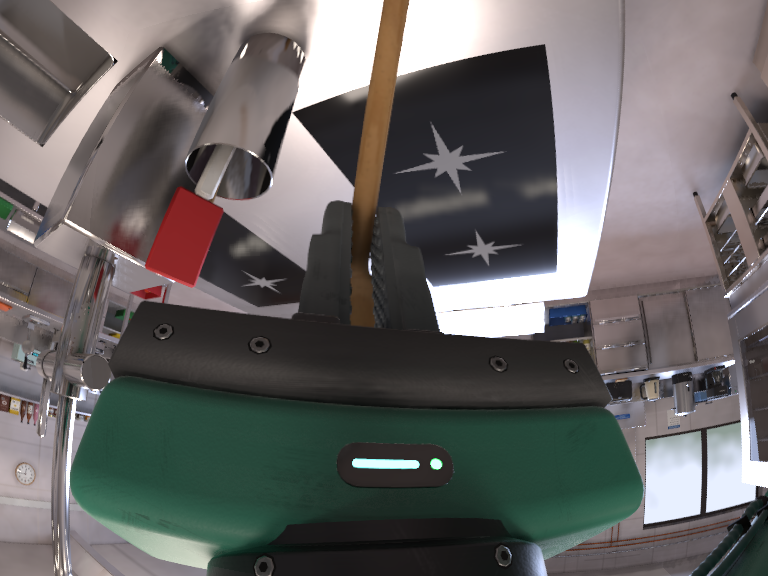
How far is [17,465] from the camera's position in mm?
2702

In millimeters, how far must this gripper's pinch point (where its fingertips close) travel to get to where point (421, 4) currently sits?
327

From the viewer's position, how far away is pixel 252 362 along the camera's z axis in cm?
6.7

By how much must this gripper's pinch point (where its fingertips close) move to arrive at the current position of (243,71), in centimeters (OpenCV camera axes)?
(-13.5, -19.5, 16.4)

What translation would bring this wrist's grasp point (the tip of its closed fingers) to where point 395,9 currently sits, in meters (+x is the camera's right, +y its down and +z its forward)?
(0.015, -0.097, -0.025)

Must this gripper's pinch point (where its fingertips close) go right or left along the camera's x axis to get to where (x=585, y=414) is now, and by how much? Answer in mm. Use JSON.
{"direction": "right", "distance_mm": 53}

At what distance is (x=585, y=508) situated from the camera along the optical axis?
54 millimetres

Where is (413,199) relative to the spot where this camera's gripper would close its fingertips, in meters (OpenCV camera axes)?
(0.064, -0.135, 0.518)

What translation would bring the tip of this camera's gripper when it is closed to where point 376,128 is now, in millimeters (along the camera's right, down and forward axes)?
(7, -38, -15)

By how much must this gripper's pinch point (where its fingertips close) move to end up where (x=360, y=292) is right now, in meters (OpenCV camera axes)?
(0.000, 0.030, 0.002)

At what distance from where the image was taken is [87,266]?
1.026 feet

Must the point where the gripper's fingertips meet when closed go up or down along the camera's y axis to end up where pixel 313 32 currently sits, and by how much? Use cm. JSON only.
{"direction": "up", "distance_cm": 26.9}

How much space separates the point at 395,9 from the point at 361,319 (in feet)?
0.469

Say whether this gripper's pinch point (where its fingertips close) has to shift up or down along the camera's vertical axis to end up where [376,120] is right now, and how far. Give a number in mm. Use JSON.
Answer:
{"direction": "up", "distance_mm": 42}

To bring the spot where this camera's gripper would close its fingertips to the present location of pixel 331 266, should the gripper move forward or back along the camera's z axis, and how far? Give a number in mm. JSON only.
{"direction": "back", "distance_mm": 46}

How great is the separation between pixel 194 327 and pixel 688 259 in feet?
11.980

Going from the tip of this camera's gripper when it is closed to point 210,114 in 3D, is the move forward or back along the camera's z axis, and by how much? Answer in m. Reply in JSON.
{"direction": "forward", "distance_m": 0.145}

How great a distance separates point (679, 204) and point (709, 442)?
474.6cm

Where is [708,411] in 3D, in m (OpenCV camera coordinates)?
(4.927, 1.875, 4.016)

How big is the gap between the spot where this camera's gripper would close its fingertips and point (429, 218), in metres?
0.594
